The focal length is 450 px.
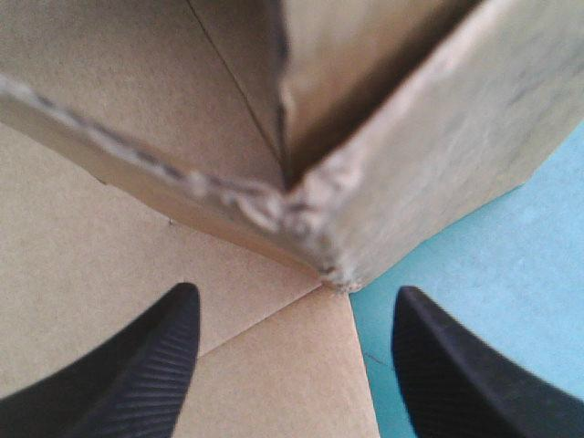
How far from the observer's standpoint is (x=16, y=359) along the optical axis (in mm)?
227

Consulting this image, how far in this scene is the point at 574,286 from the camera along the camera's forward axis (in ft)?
0.669

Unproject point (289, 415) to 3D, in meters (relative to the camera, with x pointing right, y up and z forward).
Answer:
(-0.001, -0.096, 0.200)

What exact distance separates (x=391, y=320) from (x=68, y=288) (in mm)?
161

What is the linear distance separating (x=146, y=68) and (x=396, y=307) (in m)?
0.208

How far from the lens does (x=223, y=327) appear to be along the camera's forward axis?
8.49 inches

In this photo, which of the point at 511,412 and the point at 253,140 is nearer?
the point at 511,412

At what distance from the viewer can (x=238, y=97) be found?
25.0cm

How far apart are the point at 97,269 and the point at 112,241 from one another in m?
0.016

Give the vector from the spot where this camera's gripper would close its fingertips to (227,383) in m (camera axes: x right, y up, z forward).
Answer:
(-0.030, -0.053, 0.085)

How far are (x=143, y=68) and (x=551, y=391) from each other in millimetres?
250

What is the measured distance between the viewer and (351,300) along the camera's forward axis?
0.704 ft

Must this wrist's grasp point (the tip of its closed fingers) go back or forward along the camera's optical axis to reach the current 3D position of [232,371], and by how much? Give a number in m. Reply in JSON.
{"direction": "forward", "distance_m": 0.086}

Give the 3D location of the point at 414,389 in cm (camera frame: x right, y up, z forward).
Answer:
(2.8, -4.4, 10.4)

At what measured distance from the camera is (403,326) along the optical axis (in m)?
0.111

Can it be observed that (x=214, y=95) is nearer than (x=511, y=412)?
No

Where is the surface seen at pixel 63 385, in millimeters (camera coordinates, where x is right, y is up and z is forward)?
(-36, -30, 72)

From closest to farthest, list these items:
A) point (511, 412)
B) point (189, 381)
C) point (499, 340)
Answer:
point (511, 412)
point (189, 381)
point (499, 340)

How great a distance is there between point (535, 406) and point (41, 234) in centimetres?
24.3

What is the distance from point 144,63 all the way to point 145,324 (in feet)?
0.672

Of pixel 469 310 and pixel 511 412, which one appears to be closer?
pixel 511 412

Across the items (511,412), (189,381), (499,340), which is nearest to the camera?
(511,412)

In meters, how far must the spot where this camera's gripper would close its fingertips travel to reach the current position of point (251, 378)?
0.100

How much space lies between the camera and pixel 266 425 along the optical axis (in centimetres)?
19.9

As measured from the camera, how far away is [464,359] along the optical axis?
0.084 m

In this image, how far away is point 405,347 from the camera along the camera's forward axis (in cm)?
11.0

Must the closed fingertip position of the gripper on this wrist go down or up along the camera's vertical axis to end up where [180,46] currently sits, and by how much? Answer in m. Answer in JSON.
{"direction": "up", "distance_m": 0.120}
